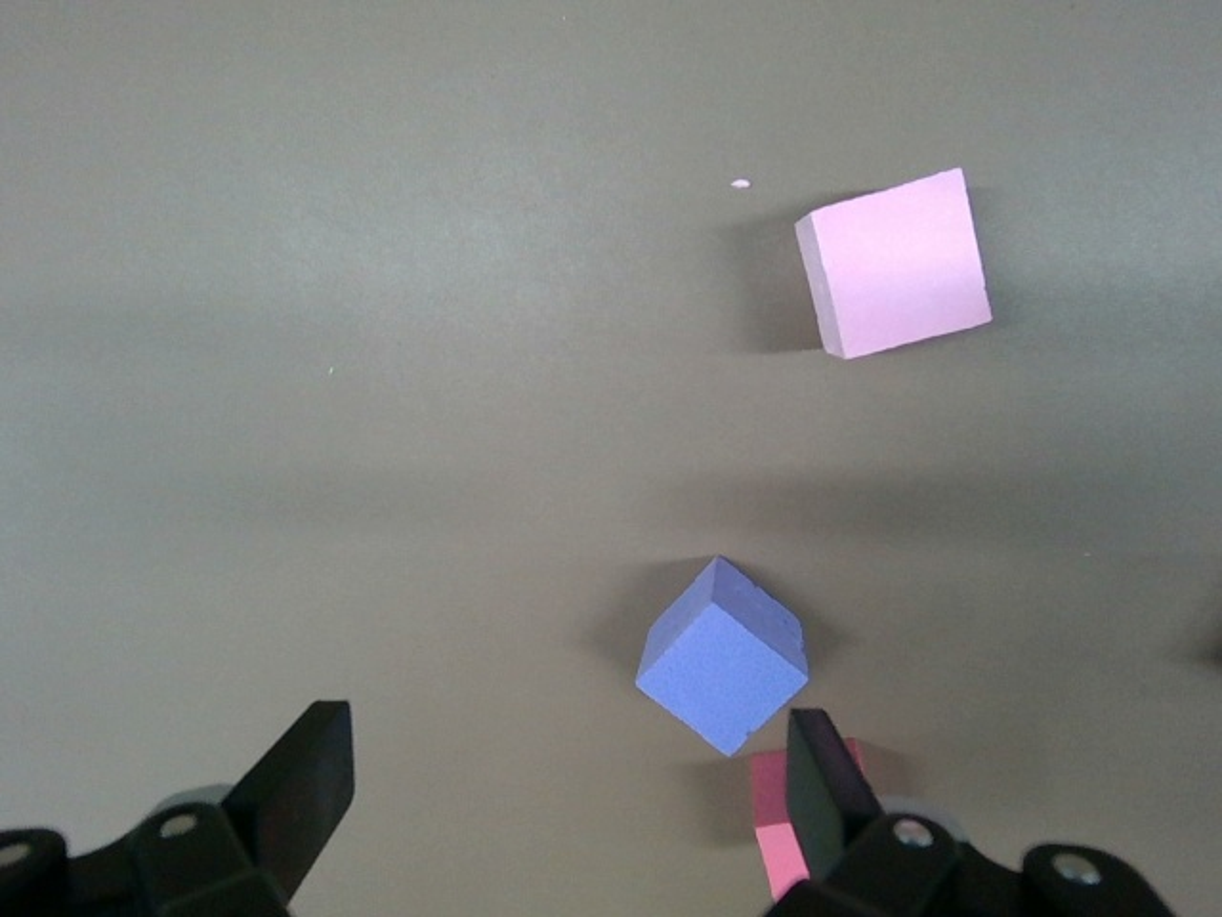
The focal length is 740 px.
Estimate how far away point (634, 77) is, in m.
0.347
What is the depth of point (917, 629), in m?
0.394
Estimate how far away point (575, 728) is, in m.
0.436
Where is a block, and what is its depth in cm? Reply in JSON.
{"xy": [888, 256], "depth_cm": 29.5}
